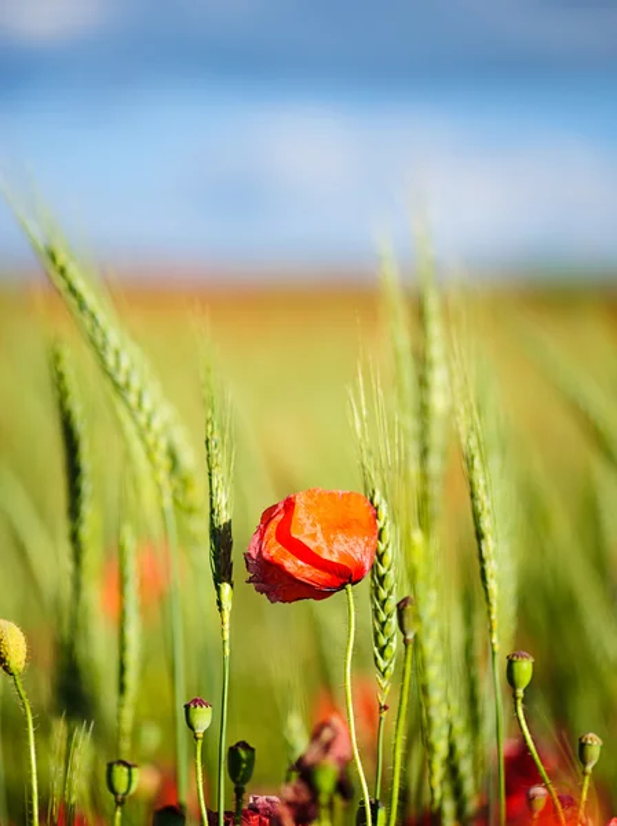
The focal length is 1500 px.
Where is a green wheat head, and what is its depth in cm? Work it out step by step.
Position in the image: (77, 534)
Edges: (61, 344), (77, 716)
Span in pixels = √((77 - 61)² + (716 - 344)²) = 372 px
Real span ≈ 13.2 cm
Depth = focal length · real span / span in pixels = 1500 · 13.2 / 372 = 53.2 cm
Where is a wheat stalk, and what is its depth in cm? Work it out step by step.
Position in the image: (146, 427)
Edges: (22, 220), (183, 803)
Span in pixels = √((183 - 22)² + (803 - 220)²) = 605 px
Real span ≈ 19.6 cm
Depth = focal length · real span / span in pixels = 1500 · 19.6 / 605 = 48.6 cm
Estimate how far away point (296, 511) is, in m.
0.391
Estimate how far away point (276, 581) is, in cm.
40.0
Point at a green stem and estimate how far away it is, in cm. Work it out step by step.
Position in the image: (175, 646)
Edges: (164, 483), (183, 808)
Span in pixels = √((183 - 164)² + (808 - 483)²) = 326 px
Real span ≈ 10.7 cm
Depth = focal length · real span / span in pixels = 1500 · 10.7 / 326 = 49.2 cm
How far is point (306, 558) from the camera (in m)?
0.394
